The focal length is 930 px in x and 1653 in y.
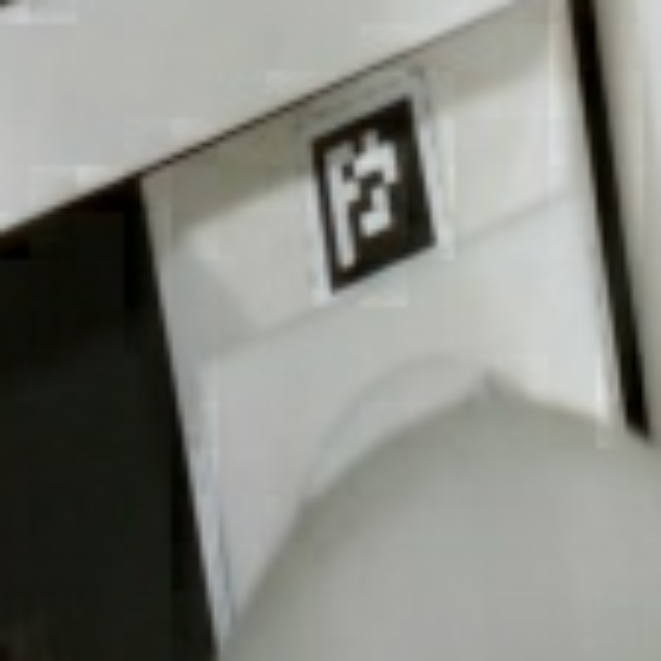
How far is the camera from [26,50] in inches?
6.30

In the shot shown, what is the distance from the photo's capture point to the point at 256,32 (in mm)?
159

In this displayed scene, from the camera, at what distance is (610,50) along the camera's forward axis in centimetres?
17.5

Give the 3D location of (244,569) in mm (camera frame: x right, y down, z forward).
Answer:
(-12, 19, 137)

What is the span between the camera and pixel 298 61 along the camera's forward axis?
15.9cm

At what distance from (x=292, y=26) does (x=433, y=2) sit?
0.080ft

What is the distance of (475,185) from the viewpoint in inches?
7.04

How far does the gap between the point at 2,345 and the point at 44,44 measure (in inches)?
1.92

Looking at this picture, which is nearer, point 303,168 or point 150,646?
point 303,168

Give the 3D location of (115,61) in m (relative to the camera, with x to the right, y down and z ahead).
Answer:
(-0.036, -0.026, 0.160)

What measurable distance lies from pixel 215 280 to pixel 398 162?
37 millimetres

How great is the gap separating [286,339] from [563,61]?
2.94 inches

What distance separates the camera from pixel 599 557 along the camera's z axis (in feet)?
0.250

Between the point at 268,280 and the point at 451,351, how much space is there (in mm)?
55

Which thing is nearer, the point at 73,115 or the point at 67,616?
the point at 73,115

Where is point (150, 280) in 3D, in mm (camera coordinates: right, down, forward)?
(-36, -6, 193)

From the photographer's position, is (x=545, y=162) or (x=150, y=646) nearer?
(x=545, y=162)

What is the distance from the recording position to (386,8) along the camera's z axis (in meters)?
0.158

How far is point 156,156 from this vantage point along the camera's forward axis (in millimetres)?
162

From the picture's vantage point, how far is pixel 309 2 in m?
0.158
